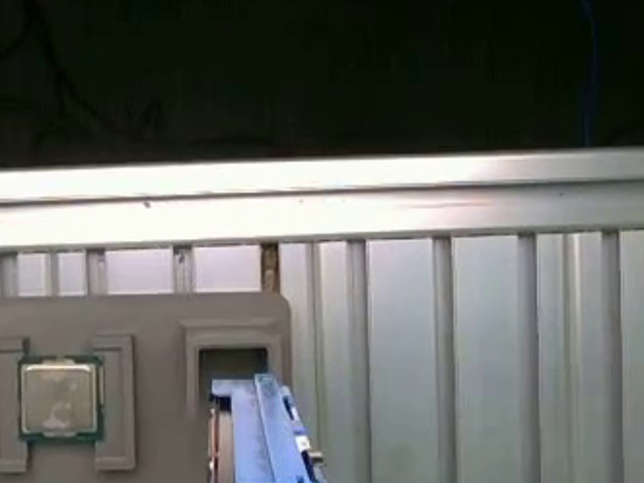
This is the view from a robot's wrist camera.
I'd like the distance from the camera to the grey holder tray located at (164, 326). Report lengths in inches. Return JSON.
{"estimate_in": 13.4}
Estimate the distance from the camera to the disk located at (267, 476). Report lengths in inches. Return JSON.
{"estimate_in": 6.4}
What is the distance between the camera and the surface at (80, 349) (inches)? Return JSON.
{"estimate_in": 12.9}
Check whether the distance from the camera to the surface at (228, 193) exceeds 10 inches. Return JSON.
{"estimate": true}
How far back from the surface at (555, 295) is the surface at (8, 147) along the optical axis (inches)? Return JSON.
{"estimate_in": 29.3}
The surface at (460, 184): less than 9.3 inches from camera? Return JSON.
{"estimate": false}
